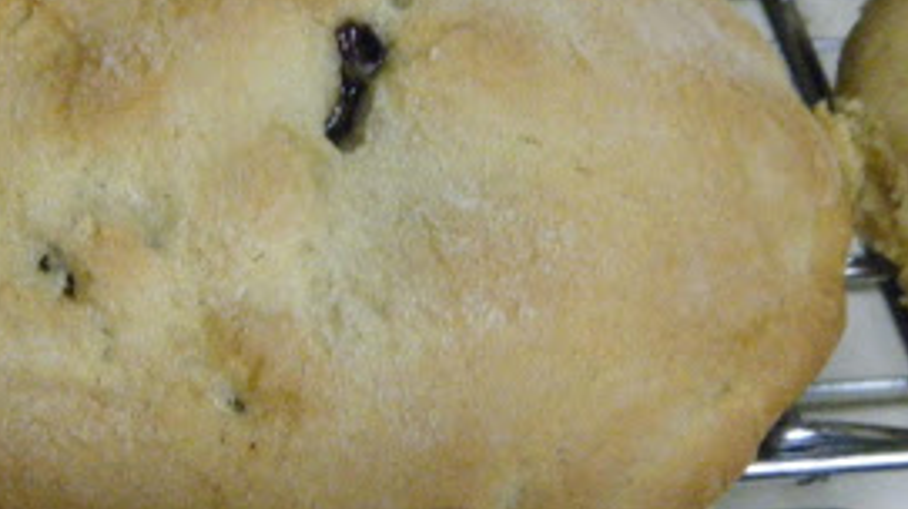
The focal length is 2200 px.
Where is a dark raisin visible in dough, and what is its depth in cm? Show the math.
Position in the image: (353, 82)
Edges: (343, 149), (366, 25)
Size in pixels = sqrt((366 - 343)**2 + (149 - 25)**2) = 126 px
Physical size ~ 1.2 cm
Depth = focal length * physical size / size in pixels = 2200 * 1.2 / 126 = 21.0 cm
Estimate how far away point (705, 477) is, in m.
0.209
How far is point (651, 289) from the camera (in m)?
0.205
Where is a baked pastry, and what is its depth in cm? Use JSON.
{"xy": [236, 262], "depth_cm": 20.4}
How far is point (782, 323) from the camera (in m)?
0.213
